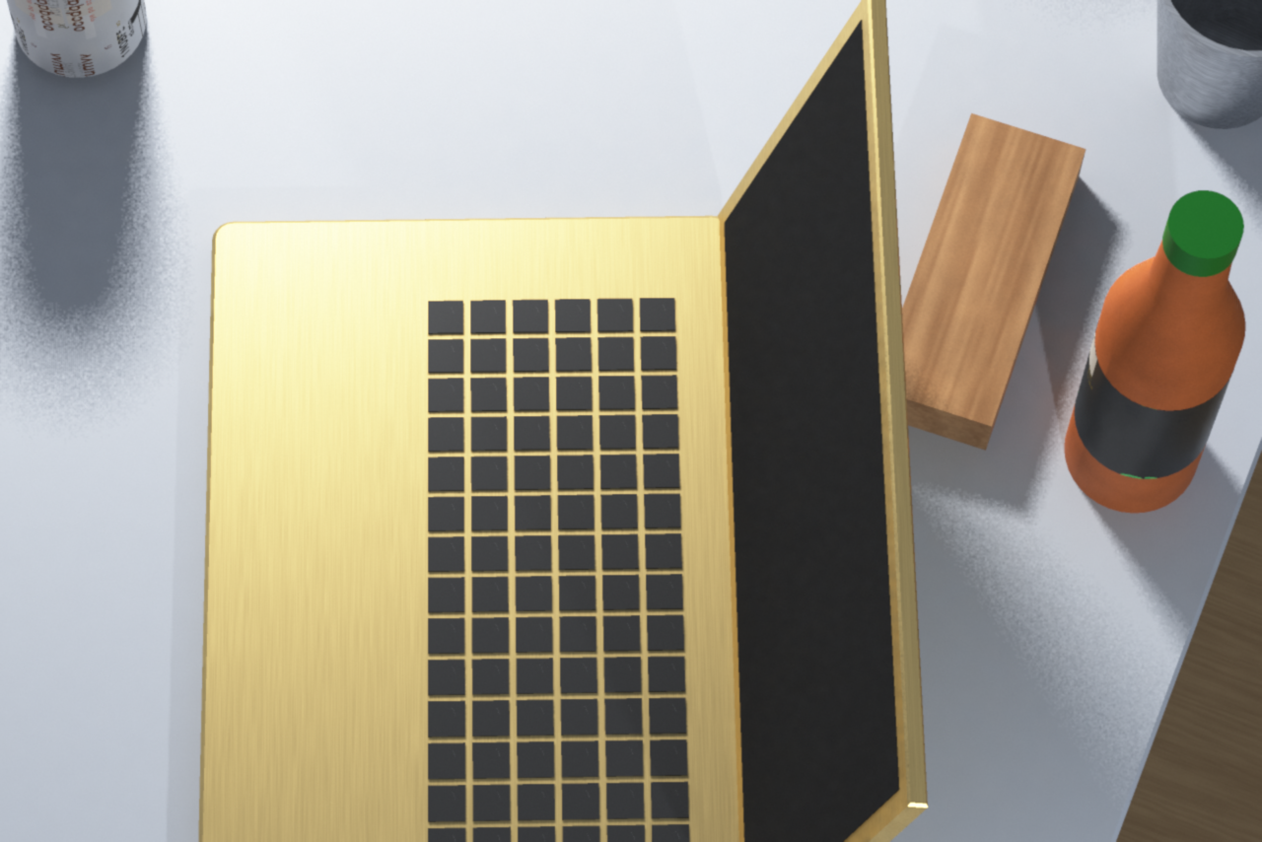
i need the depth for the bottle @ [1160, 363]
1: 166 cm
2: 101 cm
1
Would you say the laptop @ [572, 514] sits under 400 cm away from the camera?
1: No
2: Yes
2
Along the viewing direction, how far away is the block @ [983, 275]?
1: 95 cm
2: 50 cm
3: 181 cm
3
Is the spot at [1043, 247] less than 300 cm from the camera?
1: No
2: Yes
2
